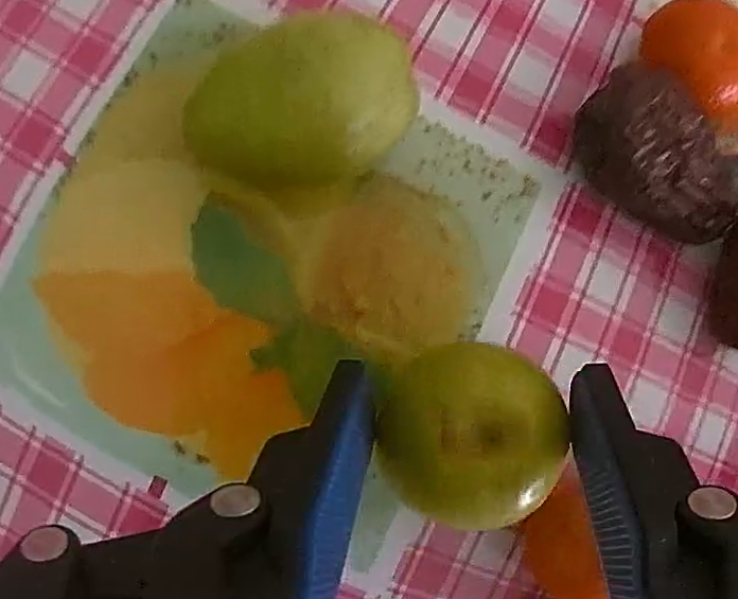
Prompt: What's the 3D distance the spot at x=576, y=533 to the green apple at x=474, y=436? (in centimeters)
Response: 5.3 centimeters

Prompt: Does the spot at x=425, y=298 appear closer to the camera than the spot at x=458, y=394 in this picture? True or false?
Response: false

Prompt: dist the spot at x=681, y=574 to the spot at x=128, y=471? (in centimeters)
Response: 12.5 centimeters

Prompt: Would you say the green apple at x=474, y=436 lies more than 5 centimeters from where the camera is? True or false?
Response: true

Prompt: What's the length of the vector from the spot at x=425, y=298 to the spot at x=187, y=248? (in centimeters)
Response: 6.0 centimeters

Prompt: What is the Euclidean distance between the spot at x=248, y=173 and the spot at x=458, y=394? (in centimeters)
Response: 7.0 centimeters

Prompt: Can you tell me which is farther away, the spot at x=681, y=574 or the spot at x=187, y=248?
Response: the spot at x=187, y=248

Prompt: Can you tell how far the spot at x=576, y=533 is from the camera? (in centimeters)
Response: 13.8 centimeters

